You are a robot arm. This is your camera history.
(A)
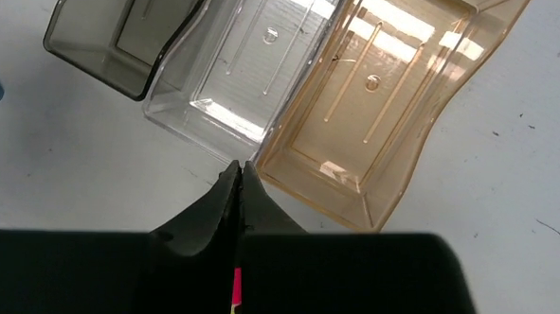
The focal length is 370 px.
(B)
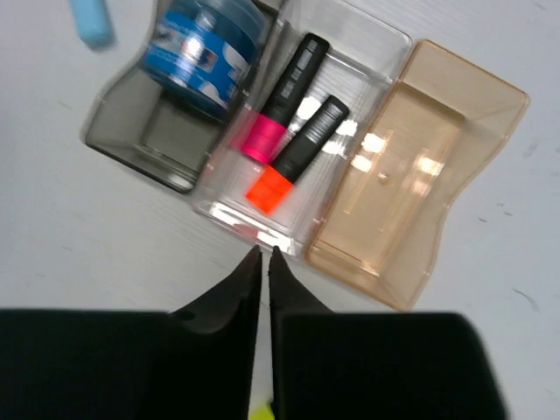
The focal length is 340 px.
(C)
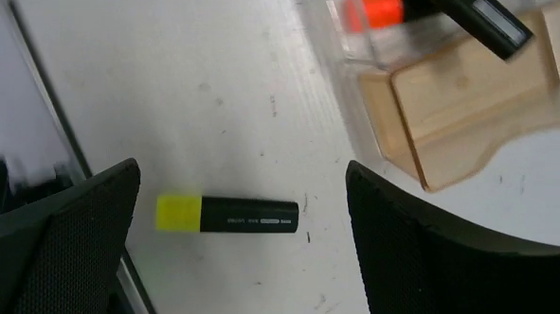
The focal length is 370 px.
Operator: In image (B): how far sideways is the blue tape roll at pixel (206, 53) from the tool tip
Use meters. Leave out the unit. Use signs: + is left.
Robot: +0.041
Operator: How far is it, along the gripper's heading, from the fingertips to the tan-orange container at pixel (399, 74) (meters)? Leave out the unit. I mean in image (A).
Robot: 0.111
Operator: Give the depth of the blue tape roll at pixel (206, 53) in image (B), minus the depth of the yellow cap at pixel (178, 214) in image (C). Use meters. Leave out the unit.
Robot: -0.055
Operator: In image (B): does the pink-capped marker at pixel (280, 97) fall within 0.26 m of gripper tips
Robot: yes
